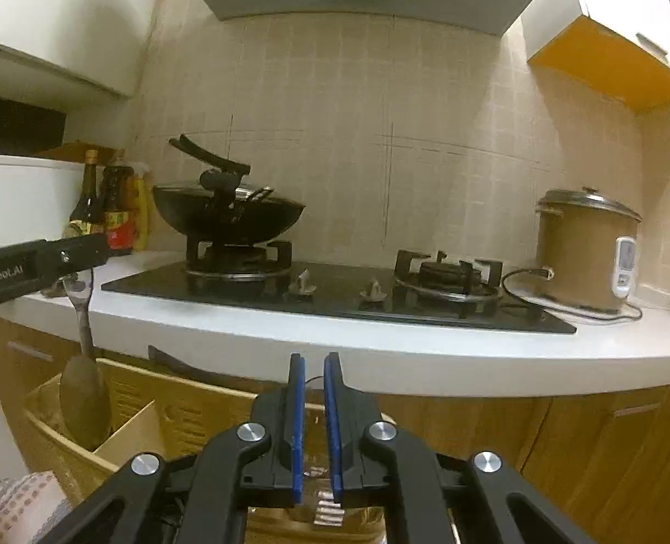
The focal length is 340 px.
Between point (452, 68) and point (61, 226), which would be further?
point (452, 68)

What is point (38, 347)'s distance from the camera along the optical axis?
0.361 metres

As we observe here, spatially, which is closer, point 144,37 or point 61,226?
point 61,226

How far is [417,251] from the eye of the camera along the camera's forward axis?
885 millimetres

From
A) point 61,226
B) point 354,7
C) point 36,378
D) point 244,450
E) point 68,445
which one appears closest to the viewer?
point 244,450

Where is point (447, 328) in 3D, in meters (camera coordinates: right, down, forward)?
(0.136, 0.068, 0.391)

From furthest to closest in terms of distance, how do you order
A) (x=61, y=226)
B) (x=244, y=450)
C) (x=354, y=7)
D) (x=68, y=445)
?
(x=354, y=7) → (x=61, y=226) → (x=68, y=445) → (x=244, y=450)

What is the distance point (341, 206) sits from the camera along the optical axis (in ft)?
2.874

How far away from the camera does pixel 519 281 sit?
0.695m

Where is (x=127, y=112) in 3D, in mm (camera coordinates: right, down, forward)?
(-638, -510, 834)

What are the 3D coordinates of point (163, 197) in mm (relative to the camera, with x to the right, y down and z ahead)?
(-293, -132, 525)

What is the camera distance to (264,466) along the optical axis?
67 mm

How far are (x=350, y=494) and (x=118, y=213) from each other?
0.876m

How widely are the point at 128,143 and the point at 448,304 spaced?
986 mm

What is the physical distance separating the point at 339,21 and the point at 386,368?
0.944 metres

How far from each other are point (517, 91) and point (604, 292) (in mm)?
628

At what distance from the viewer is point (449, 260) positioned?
2.902ft

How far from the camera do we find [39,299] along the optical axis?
1.114 ft

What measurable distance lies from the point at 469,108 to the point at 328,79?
39.5 cm

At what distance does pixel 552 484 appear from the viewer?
1.214ft

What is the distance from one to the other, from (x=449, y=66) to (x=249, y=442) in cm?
101.7

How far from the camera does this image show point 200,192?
1.596ft

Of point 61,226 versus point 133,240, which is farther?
point 133,240
